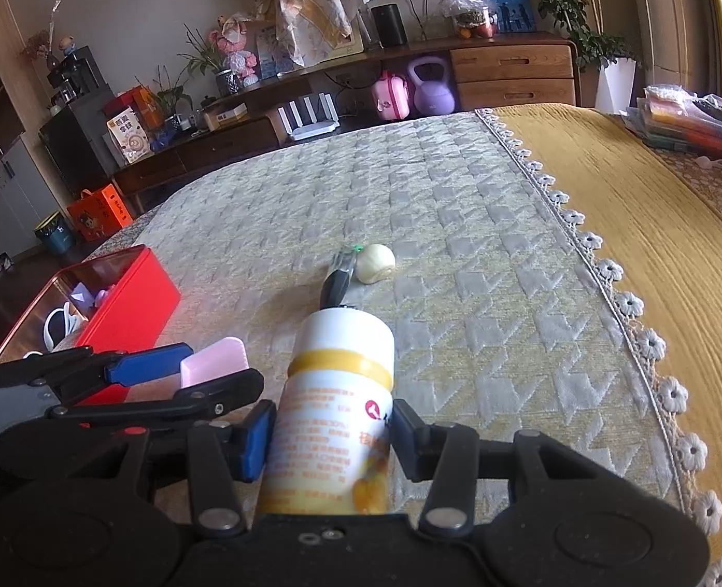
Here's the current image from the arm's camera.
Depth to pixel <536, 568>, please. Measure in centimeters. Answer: Maybe 4.0 cm.
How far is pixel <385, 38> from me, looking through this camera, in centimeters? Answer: Roughly 149.1 cm.
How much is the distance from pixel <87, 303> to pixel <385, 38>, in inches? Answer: That's roughly 66.7 in.
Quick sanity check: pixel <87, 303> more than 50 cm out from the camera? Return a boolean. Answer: False
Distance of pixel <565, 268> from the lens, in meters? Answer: Pixel <565, 268> sits about 0.245 m away.
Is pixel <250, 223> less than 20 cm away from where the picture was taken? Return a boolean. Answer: False
